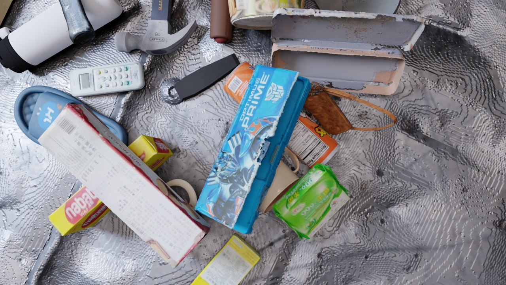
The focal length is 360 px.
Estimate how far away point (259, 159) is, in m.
0.50
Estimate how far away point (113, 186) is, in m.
0.51
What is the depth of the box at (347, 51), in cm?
57.1
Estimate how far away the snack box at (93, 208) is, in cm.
60.5
